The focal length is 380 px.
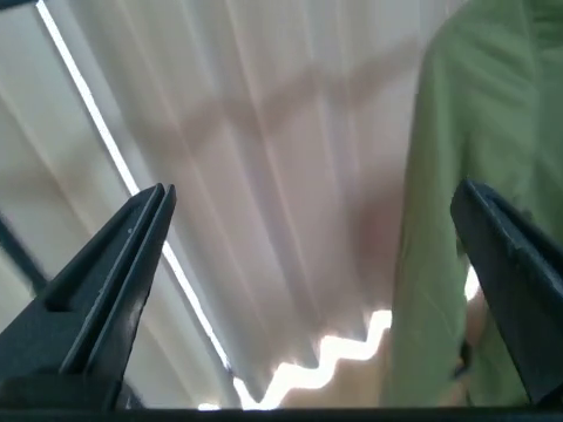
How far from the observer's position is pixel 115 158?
0.614 m

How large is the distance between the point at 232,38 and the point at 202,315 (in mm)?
582

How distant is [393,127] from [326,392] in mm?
759

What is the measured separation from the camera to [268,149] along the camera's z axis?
75.8 centimetres

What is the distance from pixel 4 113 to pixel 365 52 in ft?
2.008

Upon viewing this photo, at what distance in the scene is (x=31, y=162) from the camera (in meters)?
0.605

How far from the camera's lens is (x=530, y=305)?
0.352 ft

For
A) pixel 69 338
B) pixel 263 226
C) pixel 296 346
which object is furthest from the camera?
pixel 296 346

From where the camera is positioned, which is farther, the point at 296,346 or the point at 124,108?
the point at 296,346

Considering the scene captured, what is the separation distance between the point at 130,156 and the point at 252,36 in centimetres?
28.4

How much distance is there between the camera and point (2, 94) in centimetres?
54.8

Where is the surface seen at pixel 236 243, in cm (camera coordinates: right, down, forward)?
(-9.9, 7.0, 83.2)

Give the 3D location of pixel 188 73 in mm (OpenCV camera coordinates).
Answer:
(-149, -220, 608)

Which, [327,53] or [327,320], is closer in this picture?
[327,53]

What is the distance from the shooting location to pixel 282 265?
0.870 metres

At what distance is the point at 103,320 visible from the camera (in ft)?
0.311

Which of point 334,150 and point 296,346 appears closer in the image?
point 334,150

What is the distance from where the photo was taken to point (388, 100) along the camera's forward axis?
79.7 centimetres

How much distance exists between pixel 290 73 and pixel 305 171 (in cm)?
20.7

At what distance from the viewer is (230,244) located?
837 millimetres

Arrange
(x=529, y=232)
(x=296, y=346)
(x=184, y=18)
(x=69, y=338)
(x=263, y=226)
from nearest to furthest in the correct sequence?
(x=69, y=338) < (x=529, y=232) < (x=184, y=18) < (x=263, y=226) < (x=296, y=346)

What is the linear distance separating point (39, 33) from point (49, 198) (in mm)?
267

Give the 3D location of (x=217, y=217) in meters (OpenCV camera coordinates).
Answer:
(-0.132, 0.013, 0.791)
